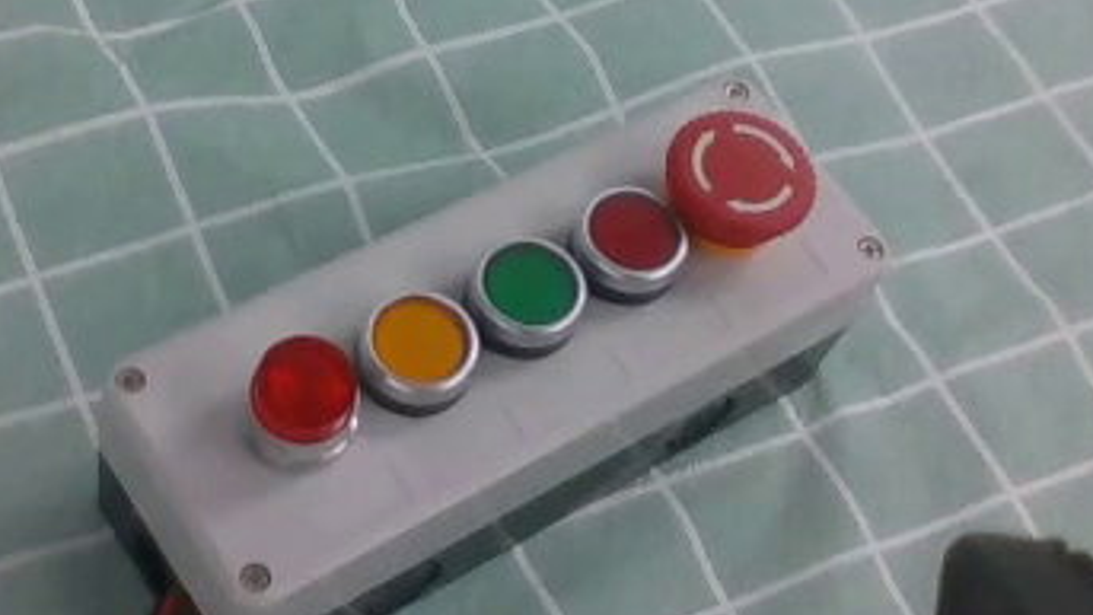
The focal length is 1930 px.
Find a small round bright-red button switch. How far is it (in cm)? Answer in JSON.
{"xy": [740, 176], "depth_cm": 48.9}
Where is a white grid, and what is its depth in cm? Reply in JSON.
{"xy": [734, 607], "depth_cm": 51.9}
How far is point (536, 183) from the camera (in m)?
0.505
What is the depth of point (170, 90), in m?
0.584
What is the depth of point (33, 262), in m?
0.547
